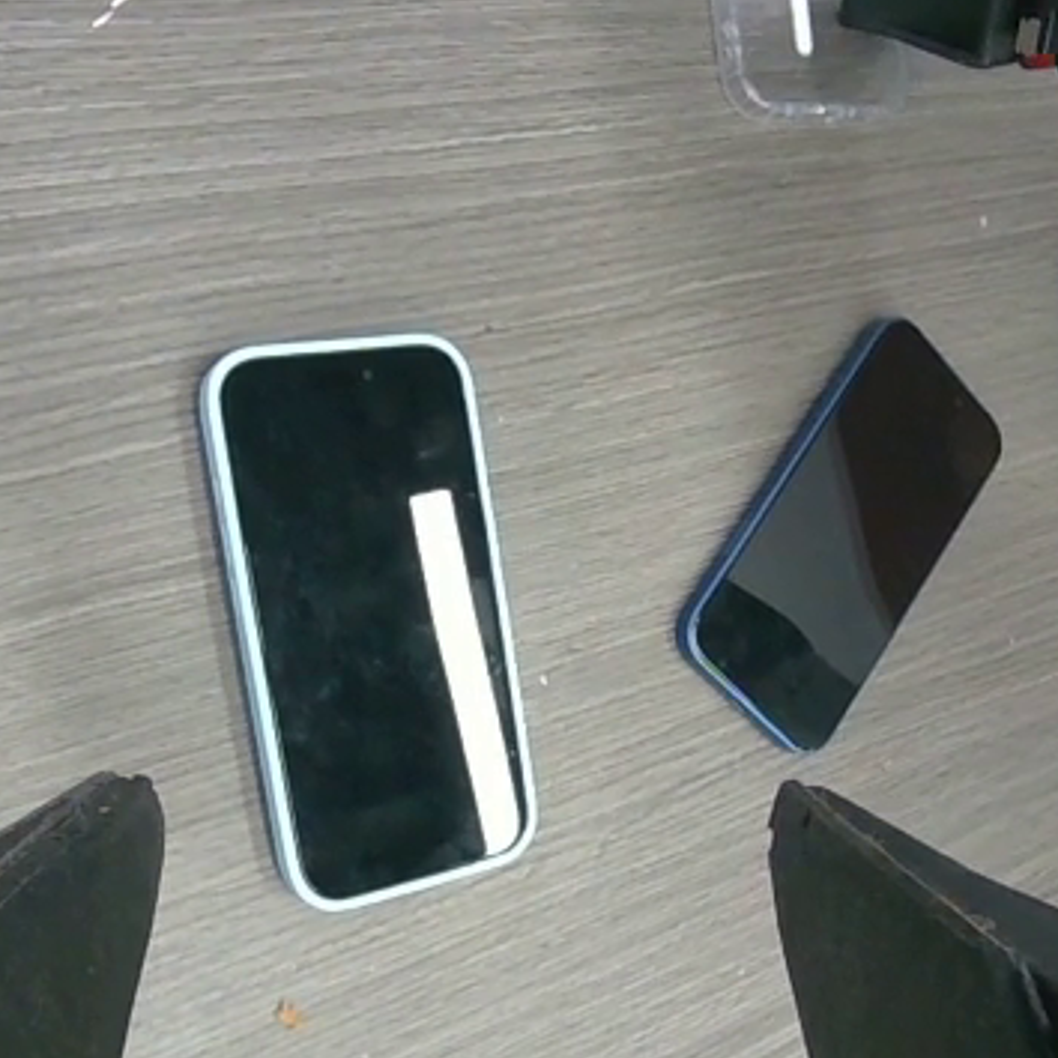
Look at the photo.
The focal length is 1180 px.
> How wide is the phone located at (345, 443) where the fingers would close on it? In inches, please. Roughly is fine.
3 inches.
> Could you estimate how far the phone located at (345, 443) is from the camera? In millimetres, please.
313 millimetres.
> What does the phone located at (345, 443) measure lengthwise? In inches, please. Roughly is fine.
6 inches.
